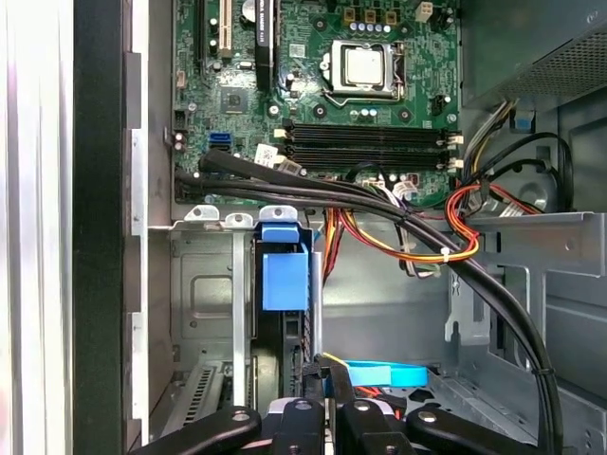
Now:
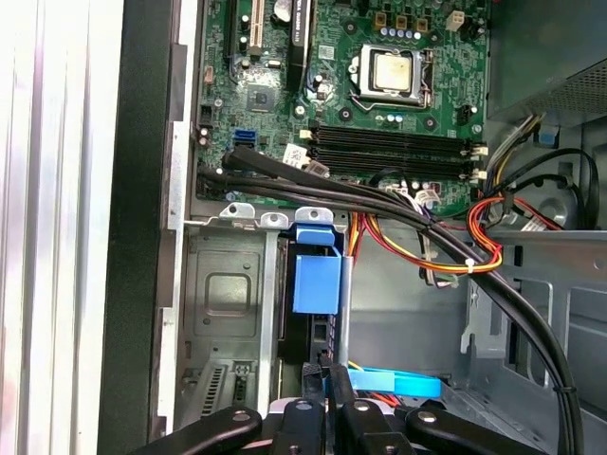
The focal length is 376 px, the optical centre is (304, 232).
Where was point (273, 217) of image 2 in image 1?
[238, 217]
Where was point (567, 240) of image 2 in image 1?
[540, 223]
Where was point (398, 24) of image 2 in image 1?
[367, 18]
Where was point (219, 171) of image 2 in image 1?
[196, 174]
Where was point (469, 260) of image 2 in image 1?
[444, 249]
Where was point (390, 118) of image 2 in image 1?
[364, 112]
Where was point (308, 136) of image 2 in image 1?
[283, 134]
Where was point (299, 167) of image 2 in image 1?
[271, 166]
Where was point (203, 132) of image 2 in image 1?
[178, 137]
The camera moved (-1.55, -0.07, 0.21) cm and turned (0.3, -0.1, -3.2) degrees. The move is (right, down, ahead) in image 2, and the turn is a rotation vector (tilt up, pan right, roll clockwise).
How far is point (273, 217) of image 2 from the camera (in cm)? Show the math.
Same point in image 1: (238, 217)
Lens distortion: small
Corrected for the turn = (238, 217) rotated by (-0.3, 0.1, 3.2) degrees = (240, 215)
Shift in x = 240 - 273 = -33 px
Pixels from centre = 240 - 304 = -64 px
Depth = (focal length * move right - pixels from centre * move ahead) / shift = (376 * (-1.55) - (-64) * 0.21) / (-33) = (-582.8 - (-13.44)) / (-33) = -569.36 / (-33) = 17.3 cm
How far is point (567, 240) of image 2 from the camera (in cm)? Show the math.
Same point in image 1: (540, 223)
Lens distortion: small
Corrected for the turn = (540, 223) rotated by (-0.3, 0.1, 3.2) degrees = (541, 238)
Shift in x = 541 - 567 = -26 px
Pixels from centre = 541 - 304 = 237 px
Depth = (focal length * move right - pixels from centre * move ahead) / shift = (376 * (-1.55) - 237 * 0.21) / (-26) = (-582.8 - 49.77) / (-26) = -632.57 / (-26) = 24.3 cm
